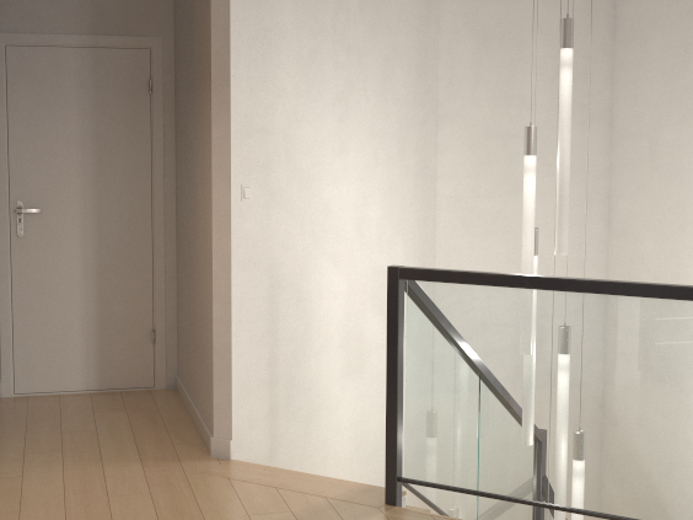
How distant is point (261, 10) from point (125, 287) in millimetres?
2134

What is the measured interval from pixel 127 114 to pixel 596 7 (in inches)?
123

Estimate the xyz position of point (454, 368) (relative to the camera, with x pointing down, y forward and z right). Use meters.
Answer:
(0.43, 4.38, 0.43)

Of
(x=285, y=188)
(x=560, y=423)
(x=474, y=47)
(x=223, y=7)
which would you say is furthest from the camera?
(x=474, y=47)

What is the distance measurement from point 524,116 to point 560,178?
2.03 m

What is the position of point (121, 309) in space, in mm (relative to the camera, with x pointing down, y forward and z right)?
(297, 6556, -1364)

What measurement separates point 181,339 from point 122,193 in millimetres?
944

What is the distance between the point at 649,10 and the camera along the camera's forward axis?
6808mm

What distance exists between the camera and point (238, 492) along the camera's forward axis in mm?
4704

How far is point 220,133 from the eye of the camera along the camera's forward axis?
16.6 feet

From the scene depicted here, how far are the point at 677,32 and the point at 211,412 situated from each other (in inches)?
141

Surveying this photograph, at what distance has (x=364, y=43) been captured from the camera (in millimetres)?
6080

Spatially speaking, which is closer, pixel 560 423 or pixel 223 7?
pixel 560 423

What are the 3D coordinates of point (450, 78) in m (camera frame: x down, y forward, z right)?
(-1.16, 6.96, 0.66)

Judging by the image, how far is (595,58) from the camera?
721cm

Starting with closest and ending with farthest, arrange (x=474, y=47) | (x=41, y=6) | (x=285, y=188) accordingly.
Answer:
(x=285, y=188) → (x=41, y=6) → (x=474, y=47)

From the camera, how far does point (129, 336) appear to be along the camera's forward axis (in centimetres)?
659

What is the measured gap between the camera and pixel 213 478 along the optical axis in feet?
16.0

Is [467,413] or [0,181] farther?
[0,181]

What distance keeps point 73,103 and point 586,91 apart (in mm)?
3309

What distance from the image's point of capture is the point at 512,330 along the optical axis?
4244 mm

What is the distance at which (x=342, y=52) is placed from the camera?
5871 millimetres

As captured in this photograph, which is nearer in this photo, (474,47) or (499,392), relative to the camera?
(499,392)
